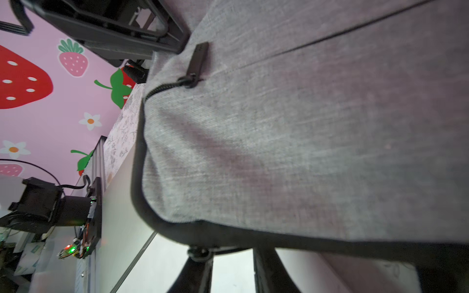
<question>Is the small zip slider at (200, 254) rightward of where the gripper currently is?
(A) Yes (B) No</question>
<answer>B</answer>
